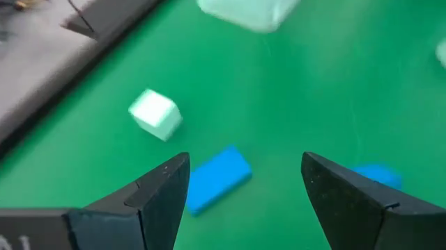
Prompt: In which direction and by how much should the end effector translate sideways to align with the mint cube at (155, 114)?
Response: left: 72mm

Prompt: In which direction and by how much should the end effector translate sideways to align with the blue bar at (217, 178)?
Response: left: 16mm

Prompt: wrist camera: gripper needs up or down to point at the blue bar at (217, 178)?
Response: down

